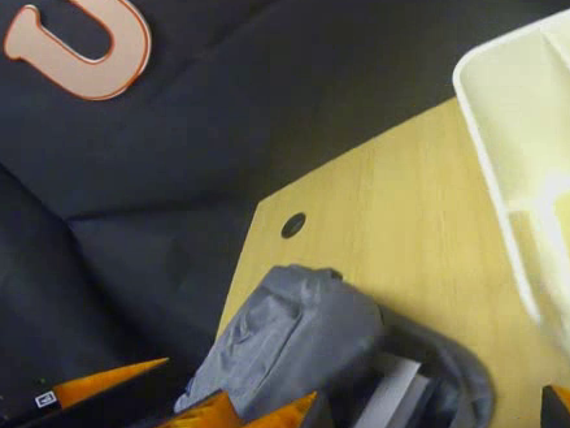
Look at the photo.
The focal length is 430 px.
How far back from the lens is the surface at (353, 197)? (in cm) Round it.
That's 61 centimetres.
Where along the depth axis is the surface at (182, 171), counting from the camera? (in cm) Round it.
I'd say 79 centimetres.
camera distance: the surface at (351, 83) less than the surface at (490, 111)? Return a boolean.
false
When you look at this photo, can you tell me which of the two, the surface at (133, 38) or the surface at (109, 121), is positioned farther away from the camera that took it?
The surface at (109, 121) is the farther one.
